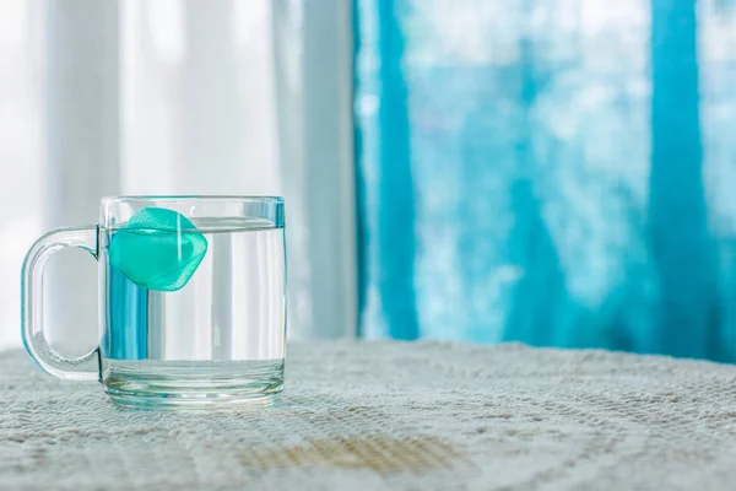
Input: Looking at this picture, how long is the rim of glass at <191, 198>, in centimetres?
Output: 8 centimetres
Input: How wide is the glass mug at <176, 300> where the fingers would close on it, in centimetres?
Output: 11 centimetres
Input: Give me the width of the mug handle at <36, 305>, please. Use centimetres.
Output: 4 centimetres
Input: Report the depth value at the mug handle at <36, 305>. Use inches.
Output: 26 inches
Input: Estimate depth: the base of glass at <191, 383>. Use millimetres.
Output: 622 millimetres
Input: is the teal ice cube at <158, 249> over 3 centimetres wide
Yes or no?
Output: yes
